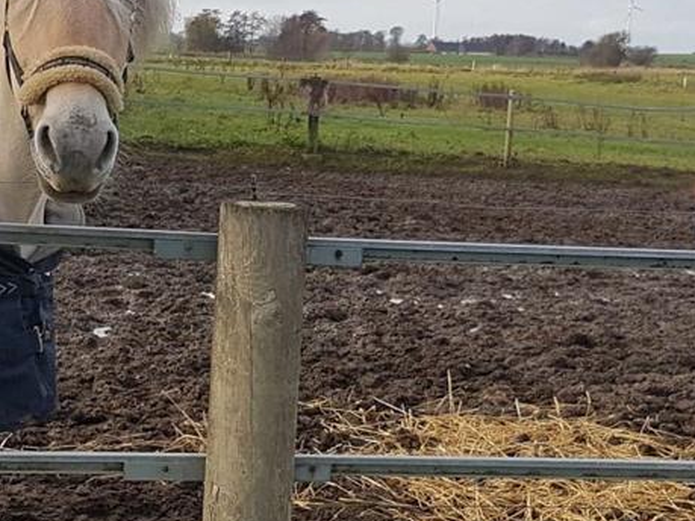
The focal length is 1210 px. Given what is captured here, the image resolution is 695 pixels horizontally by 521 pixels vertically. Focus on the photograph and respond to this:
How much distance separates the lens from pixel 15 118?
114 inches

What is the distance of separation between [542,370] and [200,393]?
198cm

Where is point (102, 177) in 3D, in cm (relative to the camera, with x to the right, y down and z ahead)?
(-53, -18, 257)

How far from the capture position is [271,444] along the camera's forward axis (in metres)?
2.58

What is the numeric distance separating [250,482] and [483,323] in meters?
5.29

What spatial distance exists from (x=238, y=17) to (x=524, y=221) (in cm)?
1405

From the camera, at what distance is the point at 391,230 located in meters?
11.0

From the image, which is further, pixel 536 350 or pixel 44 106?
pixel 536 350

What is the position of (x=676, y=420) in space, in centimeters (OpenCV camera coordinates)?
(153, 75, 600)

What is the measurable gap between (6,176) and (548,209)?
10.6 metres

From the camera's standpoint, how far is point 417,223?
1169cm

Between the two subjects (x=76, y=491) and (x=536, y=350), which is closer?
(x=76, y=491)

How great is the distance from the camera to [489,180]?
53.7ft

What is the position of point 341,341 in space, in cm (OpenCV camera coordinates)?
(-4, 47, 710)

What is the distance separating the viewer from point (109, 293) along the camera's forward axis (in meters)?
8.03

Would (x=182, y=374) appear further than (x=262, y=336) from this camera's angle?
Yes

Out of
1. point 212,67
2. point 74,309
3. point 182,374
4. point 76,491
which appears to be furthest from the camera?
point 212,67

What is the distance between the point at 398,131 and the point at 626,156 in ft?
11.3

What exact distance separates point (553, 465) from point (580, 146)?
16889 mm

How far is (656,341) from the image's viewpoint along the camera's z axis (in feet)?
24.9

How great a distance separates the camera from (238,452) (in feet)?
8.45

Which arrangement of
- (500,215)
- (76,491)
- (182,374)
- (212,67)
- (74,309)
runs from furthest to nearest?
(212,67) > (500,215) > (74,309) > (182,374) > (76,491)

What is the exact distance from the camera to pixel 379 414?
577cm
